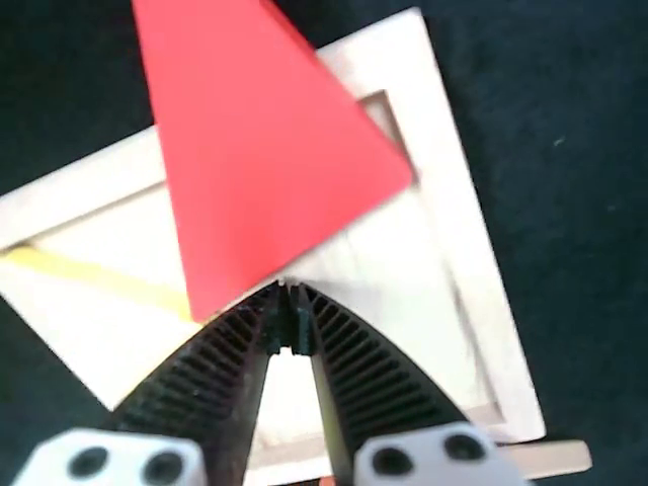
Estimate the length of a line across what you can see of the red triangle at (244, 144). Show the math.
True size: about 4.8 cm
Endpoints: (165, 160), (369, 121)
Size in the image = sqrt((369 - 165)^2 + (160 - 121)^2) = 208 px
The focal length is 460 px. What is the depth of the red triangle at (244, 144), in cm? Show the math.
Depth = focal length * true size / size in the image = 460 * 4.8 / 208 = 10.6 cm
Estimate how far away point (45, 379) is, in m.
0.150
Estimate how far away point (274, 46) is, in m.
0.092
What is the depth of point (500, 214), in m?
0.108
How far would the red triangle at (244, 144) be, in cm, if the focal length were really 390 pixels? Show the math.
Depth = focal length * true size / size in the image = 390 * 4.8 / 208 = 9.0 cm
